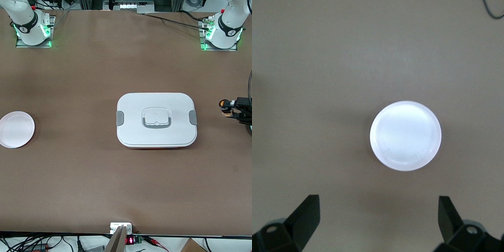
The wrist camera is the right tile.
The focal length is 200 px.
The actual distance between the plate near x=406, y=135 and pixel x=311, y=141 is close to 25.5 centimeters.
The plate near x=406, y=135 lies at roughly 52.9 centimeters from the camera.
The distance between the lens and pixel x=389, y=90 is 52.1 centimeters.
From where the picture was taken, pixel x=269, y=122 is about 56.4 centimeters away.
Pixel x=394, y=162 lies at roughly 54.4 centimeters from the camera.
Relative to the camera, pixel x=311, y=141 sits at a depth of 56.4 centimeters.
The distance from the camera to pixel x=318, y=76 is 53.1 centimeters.
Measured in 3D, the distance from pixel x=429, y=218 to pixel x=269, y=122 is 51.7 centimeters.
